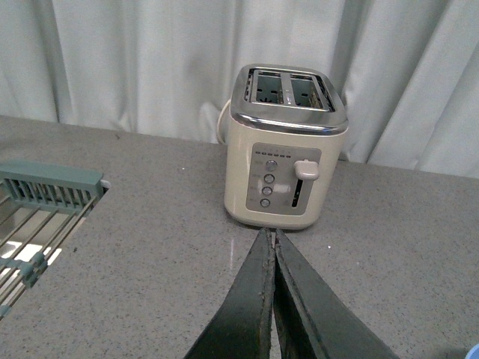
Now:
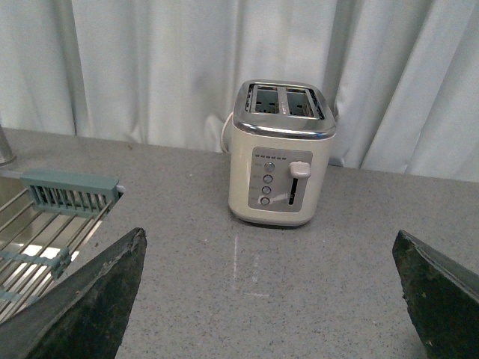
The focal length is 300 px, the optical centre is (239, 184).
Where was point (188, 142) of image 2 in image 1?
[182, 132]
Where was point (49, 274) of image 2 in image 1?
[21, 282]
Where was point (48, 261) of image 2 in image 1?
[23, 264]
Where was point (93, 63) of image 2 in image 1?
[75, 42]
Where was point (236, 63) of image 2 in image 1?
[235, 45]
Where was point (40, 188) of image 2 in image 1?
[16, 181]
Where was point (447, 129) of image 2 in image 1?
[465, 123]
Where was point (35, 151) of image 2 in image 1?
[12, 140]
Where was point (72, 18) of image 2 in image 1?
out of view
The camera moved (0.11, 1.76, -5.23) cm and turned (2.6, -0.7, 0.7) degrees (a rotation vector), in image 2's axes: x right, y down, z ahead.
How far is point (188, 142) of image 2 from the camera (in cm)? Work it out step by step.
Match in image 1: (182, 132)
Lens distortion: small
Without the rotation = (182, 132) rotated by (-2.6, 0.7, -0.7) degrees = (186, 147)
Parallax in y = 147 − 142 = 5 px, too small to triangulate
Depth by eye ≈ 70.3 cm
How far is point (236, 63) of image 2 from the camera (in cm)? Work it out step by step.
Match in image 1: (235, 45)
Lens distortion: small
Without the rotation = (235, 45) rotated by (-2.6, 0.7, -0.7) degrees = (237, 61)
Parallax in y = 61 − 63 = -2 px, too small to triangulate
Depth by eye ≈ 60.7 cm
